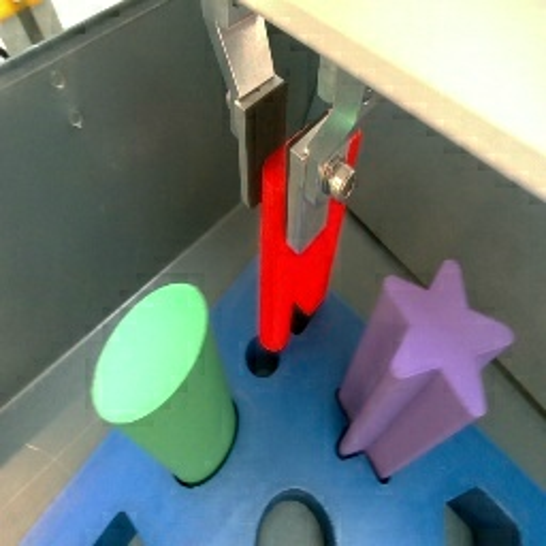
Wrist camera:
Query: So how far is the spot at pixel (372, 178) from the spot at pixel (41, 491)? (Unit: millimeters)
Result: Close to 318mm.
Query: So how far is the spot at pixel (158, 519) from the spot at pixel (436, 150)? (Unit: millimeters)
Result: Close to 278mm.
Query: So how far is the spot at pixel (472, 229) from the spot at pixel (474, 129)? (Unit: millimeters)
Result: Close to 232mm.
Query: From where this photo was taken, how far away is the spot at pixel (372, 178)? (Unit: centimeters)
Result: Roughly 30.3cm from the viewpoint.
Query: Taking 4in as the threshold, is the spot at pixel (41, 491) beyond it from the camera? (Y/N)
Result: Y
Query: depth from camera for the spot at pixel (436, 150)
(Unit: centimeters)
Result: Maybe 27.0cm.
